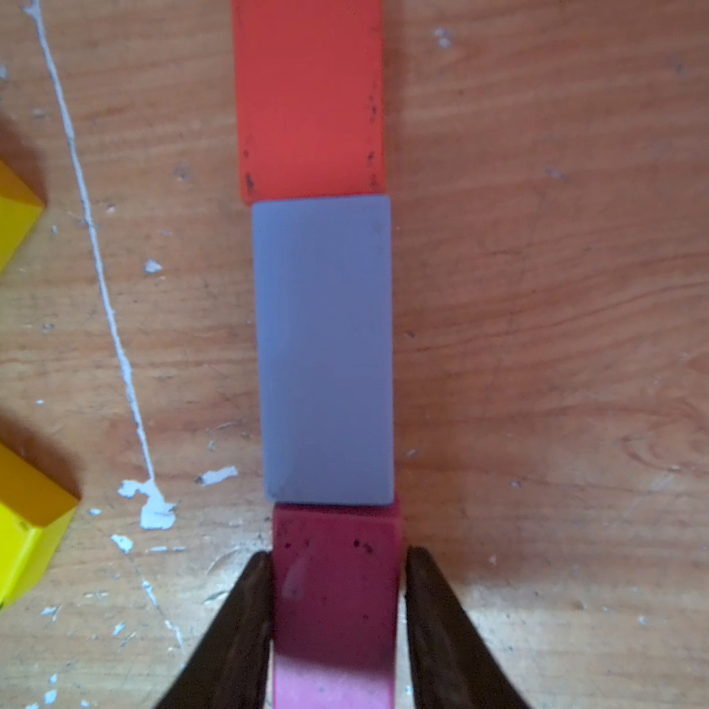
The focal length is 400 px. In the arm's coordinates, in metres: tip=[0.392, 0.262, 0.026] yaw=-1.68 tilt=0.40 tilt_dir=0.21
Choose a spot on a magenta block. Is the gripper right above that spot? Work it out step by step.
Magenta block: at (337, 614)
Spot straight below the gripper: (344, 572)
Gap right in the image ≈ 0.000 m
Gap up in the image ≈ -0.002 m
Image right, in the arm's axes = (cos(yaw), sin(yaw)) = (cos(-1.68), sin(-1.68)) = (-0.109, -0.994)
Image up, in the arm's axes = (-sin(yaw), cos(yaw)) = (0.994, -0.109)
Move = gap right · image right + gap up · image up = 0.000 · (-0.109, -0.994) + (-0.002) · (0.994, -0.109) = (-0.002, 0.000) m
Target = tip + move = (0.392, 0.262) + (-0.002, 0.000) = (0.390, 0.262) m
Distance to move = √((-0.002)² + 0.000²) = 0.002 m
Lined up (within 0.02 m)? 0.002 < 0.02, so yes
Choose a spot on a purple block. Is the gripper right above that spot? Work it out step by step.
Purple block: at (323, 350)
Spot straight below the gripper: (344, 572)
Gap right in the image ≈ -0.003 m
Gap up in the image ≈ 0.050 m
Image right, in the arm's axes = (cos(yaw), sin(yaw)) = (cos(-1.68), sin(-1.68)) = (-0.109, -0.994)
Image up, in the arm's axes = (-sin(yaw), cos(yaw)) = (0.994, -0.109)
Move = gap right · image right + gap up · image up = -0.003 · (-0.109, -0.994) + 0.050 · (0.994, -0.109) = (0.050, -0.002) m
Target = tip + move = (0.392, 0.262) + (0.050, -0.002) = (0.442, 0.260) m
Distance to move = √(0.050² + (-0.002)²) = 0.050 m
Lined up (within 0.02 m)? 0.050 ≥ 0.02, so no
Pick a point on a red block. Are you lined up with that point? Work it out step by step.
Red block: at (309, 97)
Spot straight below the gripper: (344, 572)
Gap right in the image ≈ -0.007 m
Gap up in the image ≈ 0.098 m
Image right, in the arm's axes = (cos(yaw), sin(yaw)) = (cos(-1.68), sin(-1.68)) = (-0.109, -0.994)
Image up, in the arm's axes = (-sin(yaw), cos(yaw)) = (0.994, -0.109)
Move = gap right · image right + gap up · image up = -0.007 · (-0.109, -0.994) + 0.098 · (0.994, -0.109) = (0.098, -0.004) m
Target = tip + move = (0.392, 0.262) + (0.098, -0.004) = (0.490, 0.258) m
Distance to move = √(0.098² + (-0.004)²) = 0.098 m
Lined up (within 0.02 m)? 0.098 ≥ 0.02, so no
